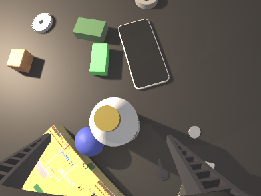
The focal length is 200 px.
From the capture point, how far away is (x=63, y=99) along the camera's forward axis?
1.370 ft

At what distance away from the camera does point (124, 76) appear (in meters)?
0.418

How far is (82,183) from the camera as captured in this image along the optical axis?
1.101 feet

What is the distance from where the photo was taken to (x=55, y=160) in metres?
0.346

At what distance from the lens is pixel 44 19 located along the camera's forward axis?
447mm

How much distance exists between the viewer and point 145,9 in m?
0.446

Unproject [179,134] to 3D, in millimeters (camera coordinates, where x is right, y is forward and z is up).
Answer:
(98, 388, -73)

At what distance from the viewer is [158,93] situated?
406mm

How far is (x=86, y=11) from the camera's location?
1.500ft

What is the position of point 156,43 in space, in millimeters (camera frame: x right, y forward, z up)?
(57, 418, 116)

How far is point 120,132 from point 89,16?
0.327m

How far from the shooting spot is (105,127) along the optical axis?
0.224 m

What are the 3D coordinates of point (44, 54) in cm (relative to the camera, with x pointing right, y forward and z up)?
(-20.5, 44.2, 10.2)

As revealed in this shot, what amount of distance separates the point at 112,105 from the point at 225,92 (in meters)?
0.267
